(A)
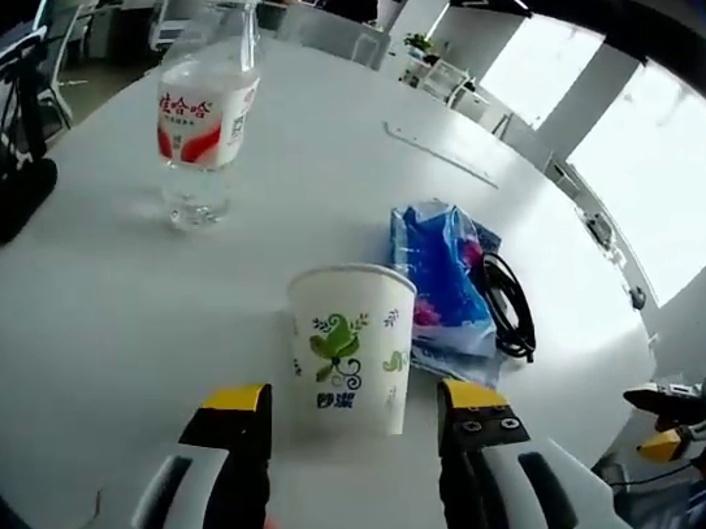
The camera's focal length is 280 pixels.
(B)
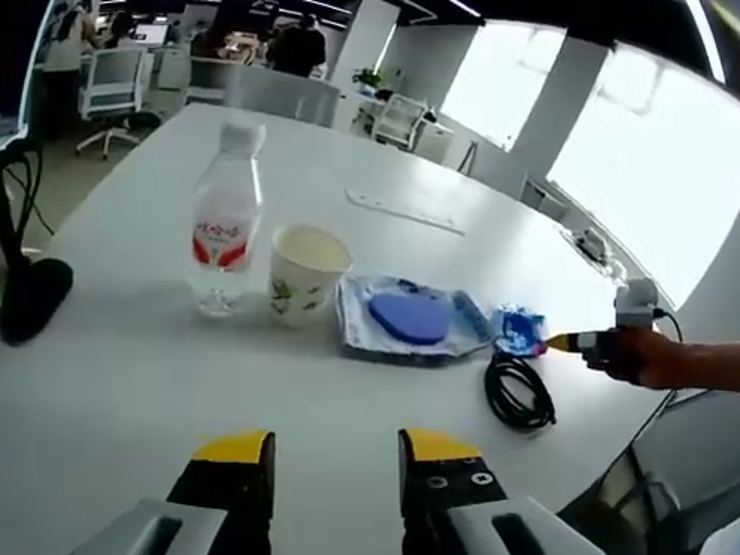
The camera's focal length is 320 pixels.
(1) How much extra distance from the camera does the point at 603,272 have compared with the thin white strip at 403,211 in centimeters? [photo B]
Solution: 66.4 centimeters
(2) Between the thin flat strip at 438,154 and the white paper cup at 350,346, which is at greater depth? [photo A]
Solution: the thin flat strip
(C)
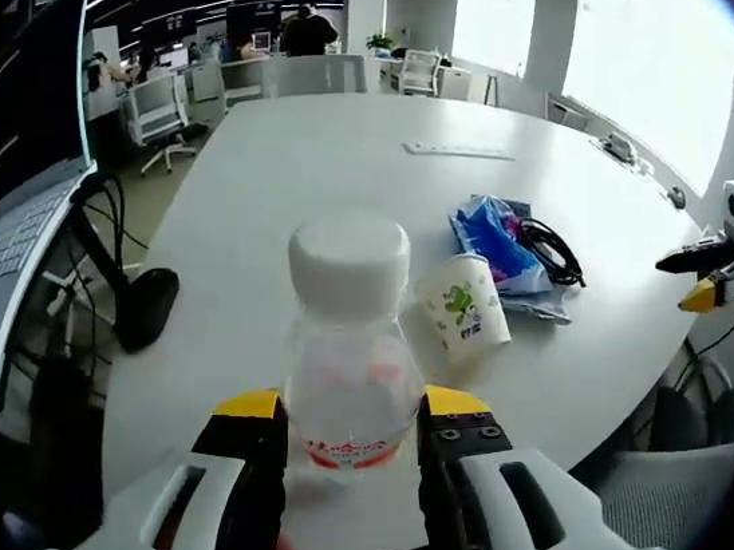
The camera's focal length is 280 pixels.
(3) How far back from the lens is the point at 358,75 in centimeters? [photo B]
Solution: 320.4 centimeters
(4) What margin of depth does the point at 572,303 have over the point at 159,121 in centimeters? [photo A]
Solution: 27.5 centimeters
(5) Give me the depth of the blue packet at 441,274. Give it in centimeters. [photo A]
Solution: 20.2 centimeters
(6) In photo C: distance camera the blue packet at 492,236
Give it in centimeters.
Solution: 30.0 centimeters
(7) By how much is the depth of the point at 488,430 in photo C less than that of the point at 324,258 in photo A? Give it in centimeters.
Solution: 13.8 centimeters
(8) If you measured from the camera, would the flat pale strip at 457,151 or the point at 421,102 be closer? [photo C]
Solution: the flat pale strip at 457,151
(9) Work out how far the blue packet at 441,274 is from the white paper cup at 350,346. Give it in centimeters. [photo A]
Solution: 12.1 centimeters
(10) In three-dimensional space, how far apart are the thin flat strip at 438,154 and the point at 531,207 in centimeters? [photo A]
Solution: 31.2 centimeters
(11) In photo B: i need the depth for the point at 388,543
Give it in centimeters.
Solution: 16.8 centimeters
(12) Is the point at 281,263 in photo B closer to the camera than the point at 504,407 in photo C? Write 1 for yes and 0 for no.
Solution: 0
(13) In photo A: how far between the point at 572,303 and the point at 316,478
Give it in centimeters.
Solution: 50.4 centimeters
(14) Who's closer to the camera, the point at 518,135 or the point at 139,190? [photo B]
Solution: the point at 139,190
